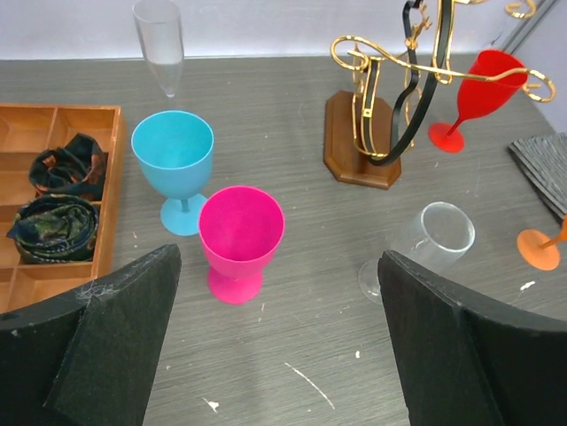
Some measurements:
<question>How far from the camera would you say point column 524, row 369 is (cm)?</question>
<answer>6.1 cm, roughly.</answer>
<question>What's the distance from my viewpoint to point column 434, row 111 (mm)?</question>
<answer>Somewhere near 709 mm.</answer>
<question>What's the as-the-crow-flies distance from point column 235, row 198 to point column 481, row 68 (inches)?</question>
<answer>18.2 in</answer>
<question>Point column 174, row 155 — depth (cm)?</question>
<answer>Roughly 43.8 cm.</answer>
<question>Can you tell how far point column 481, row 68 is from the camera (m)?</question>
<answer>It's 0.547 m away.</answer>
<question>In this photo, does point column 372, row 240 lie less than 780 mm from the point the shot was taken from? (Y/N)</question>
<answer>Y.</answer>
